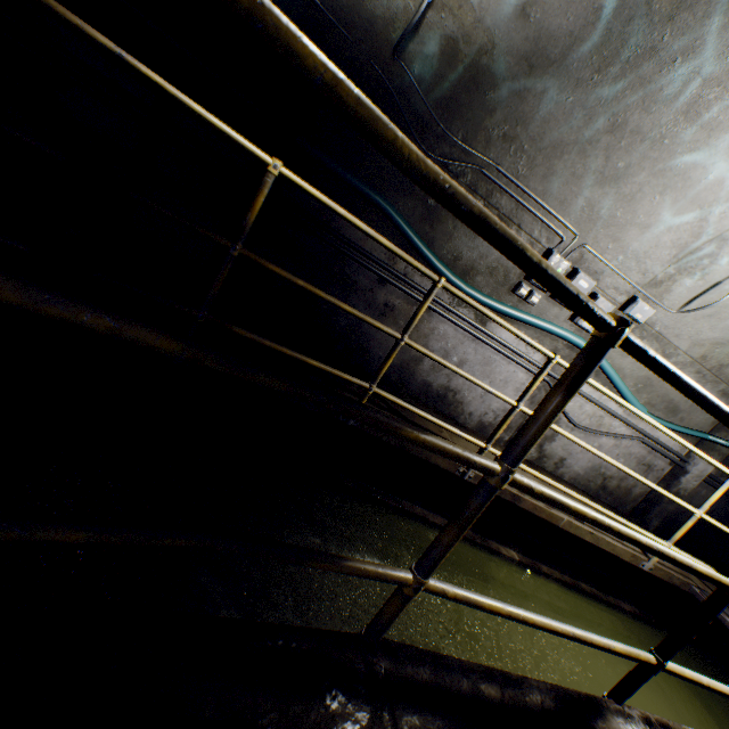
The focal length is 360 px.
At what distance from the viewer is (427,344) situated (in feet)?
14.3

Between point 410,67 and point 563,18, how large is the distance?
115cm

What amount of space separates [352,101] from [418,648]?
1598 millimetres

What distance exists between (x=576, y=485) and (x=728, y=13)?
16.5 feet

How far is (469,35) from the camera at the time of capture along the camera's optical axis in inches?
113

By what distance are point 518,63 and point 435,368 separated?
296cm

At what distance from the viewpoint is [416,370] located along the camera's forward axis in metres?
4.46

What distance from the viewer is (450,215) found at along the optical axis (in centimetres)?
383

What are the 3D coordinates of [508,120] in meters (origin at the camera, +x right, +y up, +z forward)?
(1.32, 2.23, 3.33)

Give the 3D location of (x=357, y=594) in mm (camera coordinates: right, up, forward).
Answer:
(-54, -1684, 2674)

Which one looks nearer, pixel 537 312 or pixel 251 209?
pixel 251 209

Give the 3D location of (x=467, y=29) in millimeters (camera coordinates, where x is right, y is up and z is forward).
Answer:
(806, 2623, 2850)

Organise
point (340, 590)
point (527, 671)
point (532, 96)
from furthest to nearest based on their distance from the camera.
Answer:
1. point (532, 96)
2. point (527, 671)
3. point (340, 590)

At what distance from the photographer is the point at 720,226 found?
362cm

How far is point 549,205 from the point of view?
3.79 meters

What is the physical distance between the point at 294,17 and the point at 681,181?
12.0ft

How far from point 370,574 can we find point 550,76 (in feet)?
12.9

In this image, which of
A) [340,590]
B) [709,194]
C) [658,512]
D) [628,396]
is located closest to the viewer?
[340,590]

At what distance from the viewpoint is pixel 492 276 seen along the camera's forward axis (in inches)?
163

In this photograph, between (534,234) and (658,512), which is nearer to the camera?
(534,234)

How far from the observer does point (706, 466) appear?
5098mm

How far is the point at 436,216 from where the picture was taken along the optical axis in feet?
12.5

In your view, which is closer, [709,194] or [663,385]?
[709,194]
